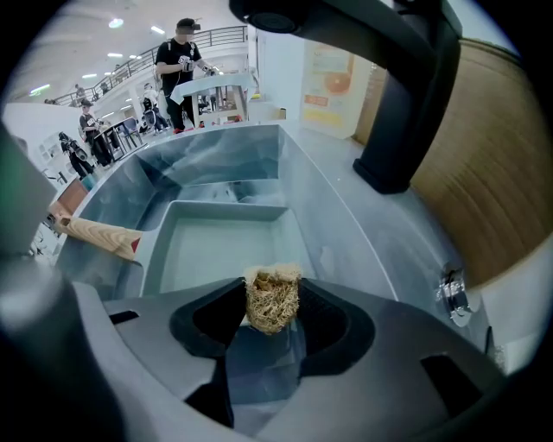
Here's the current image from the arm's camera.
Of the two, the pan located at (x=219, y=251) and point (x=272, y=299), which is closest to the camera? Point (x=272, y=299) is closest.
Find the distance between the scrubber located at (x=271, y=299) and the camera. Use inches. Around 3.4 inches.
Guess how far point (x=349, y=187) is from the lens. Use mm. Roughly 100 millimeters from the viewpoint.
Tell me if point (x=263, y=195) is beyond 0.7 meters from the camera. No
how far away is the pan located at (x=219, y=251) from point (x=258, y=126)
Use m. 0.244 meters or so.
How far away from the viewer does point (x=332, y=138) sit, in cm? The depth is 18.1 centimeters.
